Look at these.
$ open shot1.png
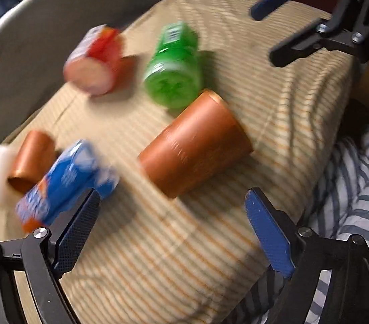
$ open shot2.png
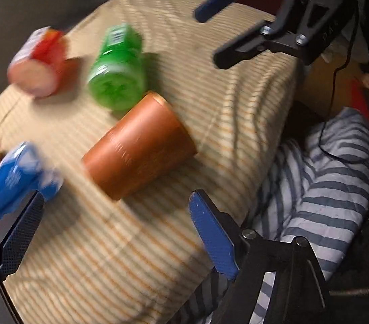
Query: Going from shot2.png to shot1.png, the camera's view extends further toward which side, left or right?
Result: Left.
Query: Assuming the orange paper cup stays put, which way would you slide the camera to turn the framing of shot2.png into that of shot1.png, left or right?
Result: Left.
